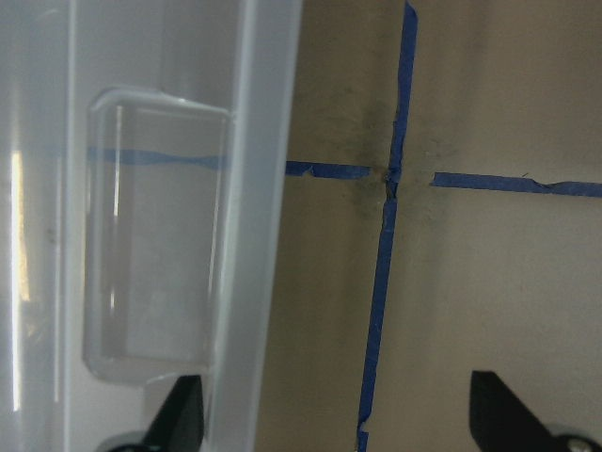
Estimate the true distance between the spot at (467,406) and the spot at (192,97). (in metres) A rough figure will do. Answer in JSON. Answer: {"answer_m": 0.32}
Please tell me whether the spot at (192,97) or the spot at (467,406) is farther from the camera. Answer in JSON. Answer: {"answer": "spot at (467,406)"}
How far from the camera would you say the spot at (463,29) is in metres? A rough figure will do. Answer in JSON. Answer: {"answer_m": 0.29}
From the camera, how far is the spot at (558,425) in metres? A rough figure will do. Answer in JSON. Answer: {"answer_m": 0.36}
